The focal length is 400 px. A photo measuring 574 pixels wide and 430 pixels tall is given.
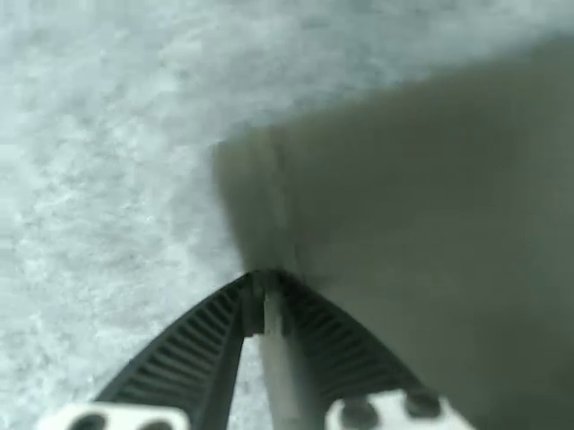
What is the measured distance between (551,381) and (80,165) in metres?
0.17

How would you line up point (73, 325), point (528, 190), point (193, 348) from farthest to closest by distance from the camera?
1. point (73, 325)
2. point (528, 190)
3. point (193, 348)

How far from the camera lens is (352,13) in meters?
0.11

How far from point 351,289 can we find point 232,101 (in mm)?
68

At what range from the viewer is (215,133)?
0.12 metres

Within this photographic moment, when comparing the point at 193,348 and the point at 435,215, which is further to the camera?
the point at 435,215

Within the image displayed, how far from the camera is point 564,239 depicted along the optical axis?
0.388 feet

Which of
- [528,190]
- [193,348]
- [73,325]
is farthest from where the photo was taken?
[73,325]

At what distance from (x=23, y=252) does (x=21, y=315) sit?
0.02m

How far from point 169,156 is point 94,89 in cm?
3.0

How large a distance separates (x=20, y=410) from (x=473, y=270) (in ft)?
0.55

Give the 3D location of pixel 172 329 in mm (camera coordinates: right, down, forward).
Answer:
(-28, 28, 101)

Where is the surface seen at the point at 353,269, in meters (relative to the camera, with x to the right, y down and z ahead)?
(0.021, 0.016, 0.124)

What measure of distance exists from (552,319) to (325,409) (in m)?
0.09

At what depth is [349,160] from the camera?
0.383ft

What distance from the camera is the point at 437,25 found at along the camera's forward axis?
0.11 metres

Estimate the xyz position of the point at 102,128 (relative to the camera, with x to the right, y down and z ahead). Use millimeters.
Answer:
(-56, -27, 126)

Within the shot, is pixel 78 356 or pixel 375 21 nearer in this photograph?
pixel 375 21

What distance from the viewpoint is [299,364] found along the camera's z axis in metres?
0.09

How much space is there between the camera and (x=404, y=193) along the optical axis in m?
0.12

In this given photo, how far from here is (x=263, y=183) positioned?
0.412 ft

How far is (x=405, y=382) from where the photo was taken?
3.29 inches

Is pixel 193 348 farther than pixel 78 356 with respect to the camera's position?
No
